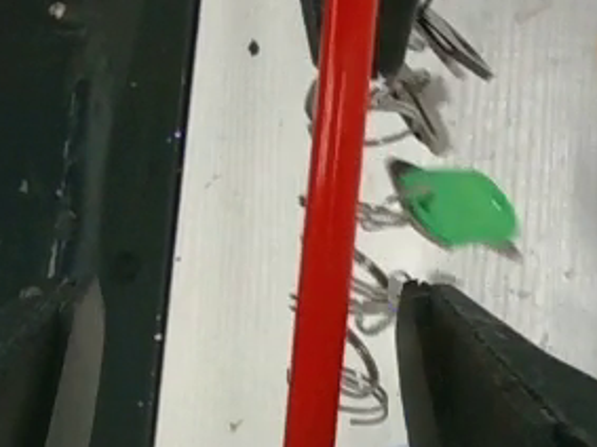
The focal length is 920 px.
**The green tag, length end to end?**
4.2 centimeters.

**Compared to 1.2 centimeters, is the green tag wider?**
Yep.

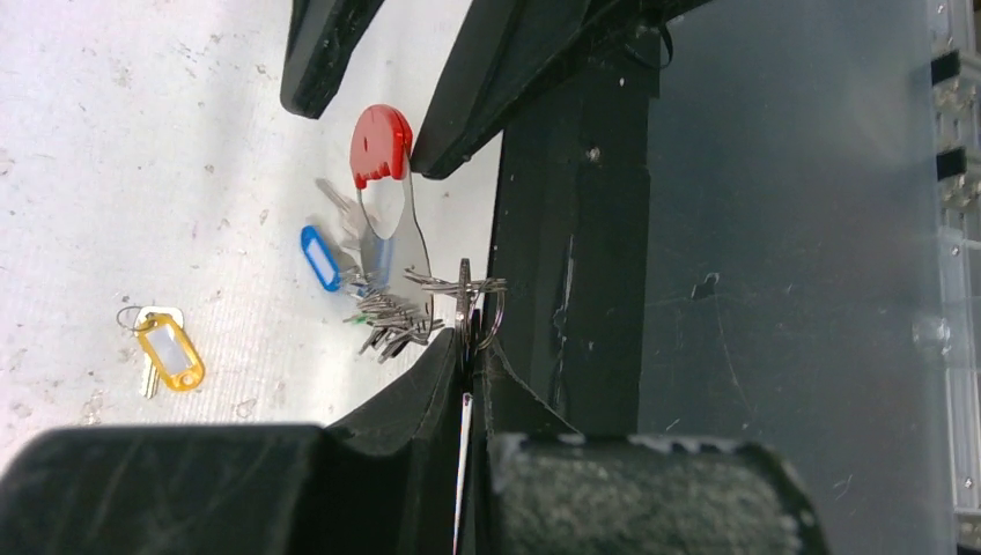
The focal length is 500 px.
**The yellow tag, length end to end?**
5.0 centimeters.

